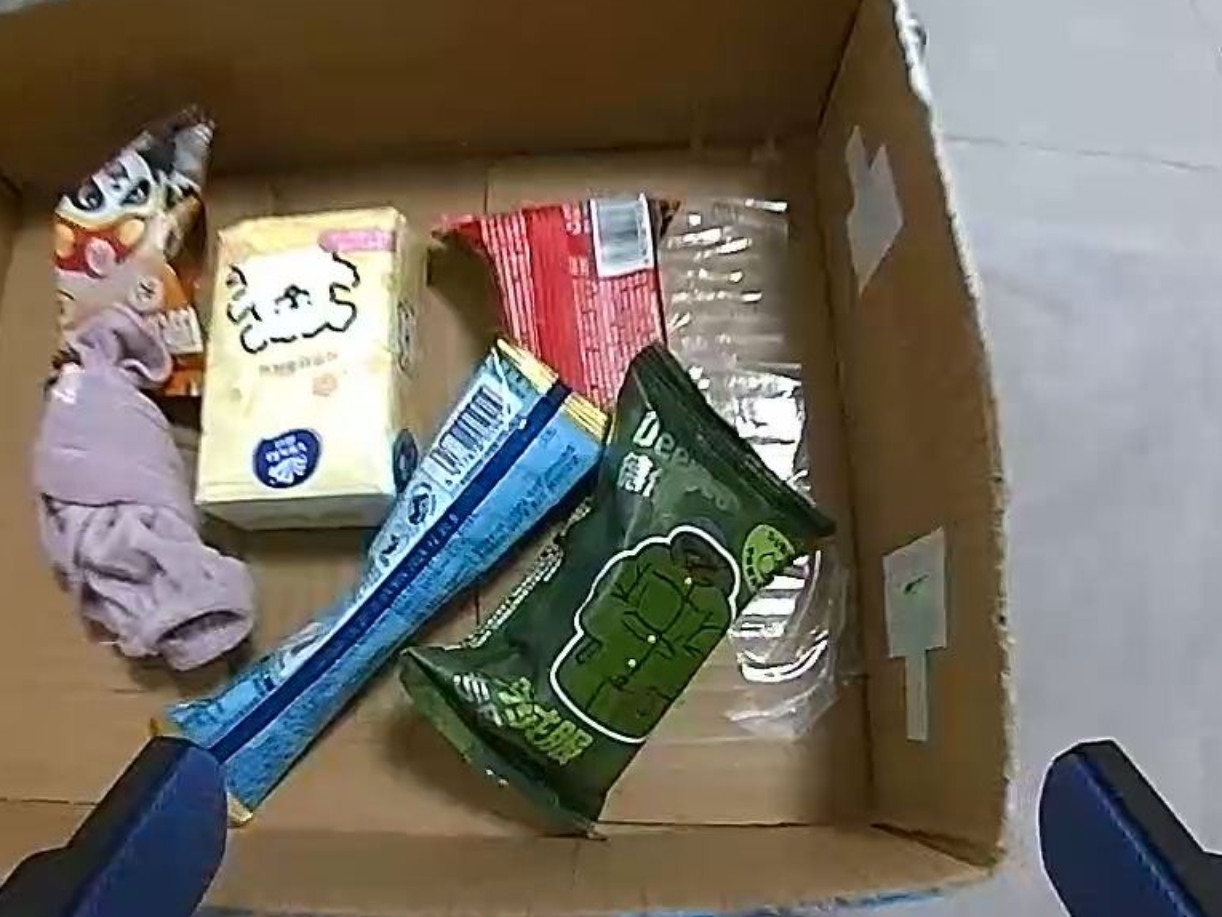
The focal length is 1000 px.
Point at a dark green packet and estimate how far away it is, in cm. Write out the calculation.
Pixel: (622, 621)
Endpoints: (472, 768), (741, 437)
Apparent size = sqrt((741 - 472)^2 + (768 - 437)^2) = 427 px
Physical size ≈ 11.1 cm
Depth = focal length * physical size / apparent size = 1000 * 11.1 / 427 = 26.0 cm
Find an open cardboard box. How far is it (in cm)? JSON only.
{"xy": [926, 373], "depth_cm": 24.0}
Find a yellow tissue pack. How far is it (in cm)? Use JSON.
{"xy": [311, 381], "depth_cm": 26.5}
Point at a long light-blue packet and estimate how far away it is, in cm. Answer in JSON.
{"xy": [415, 581], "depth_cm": 25.6}
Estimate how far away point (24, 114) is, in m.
0.28
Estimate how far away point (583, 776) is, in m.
0.24
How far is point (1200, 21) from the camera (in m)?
1.32
